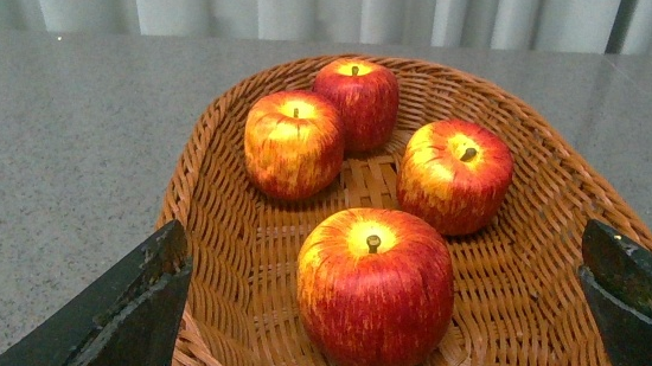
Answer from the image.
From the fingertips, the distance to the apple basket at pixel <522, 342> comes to eighteen centimetres.
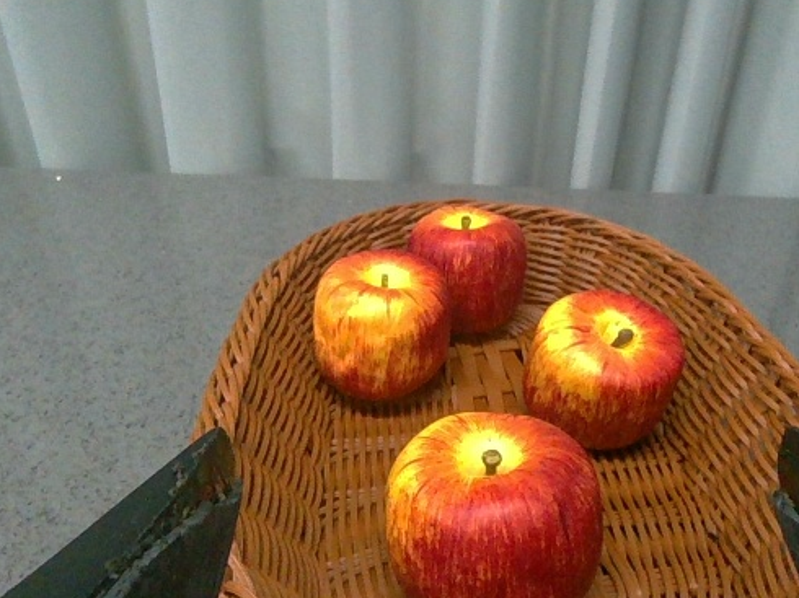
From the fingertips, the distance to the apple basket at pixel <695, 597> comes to eighteen centimetres.
